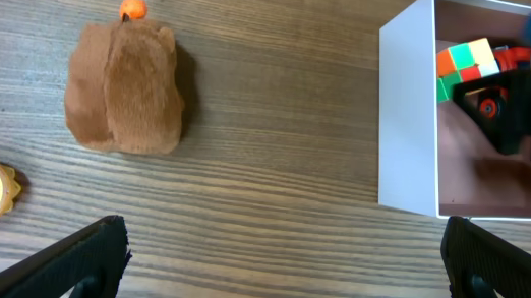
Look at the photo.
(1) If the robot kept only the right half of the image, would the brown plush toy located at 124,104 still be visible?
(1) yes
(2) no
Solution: (2) no
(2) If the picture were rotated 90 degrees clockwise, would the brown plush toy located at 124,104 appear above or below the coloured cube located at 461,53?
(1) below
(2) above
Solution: (2) above
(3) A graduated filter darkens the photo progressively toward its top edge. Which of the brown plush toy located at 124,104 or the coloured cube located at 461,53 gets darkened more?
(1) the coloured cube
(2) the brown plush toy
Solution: (1) the coloured cube
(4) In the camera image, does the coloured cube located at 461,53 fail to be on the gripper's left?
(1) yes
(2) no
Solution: (1) yes
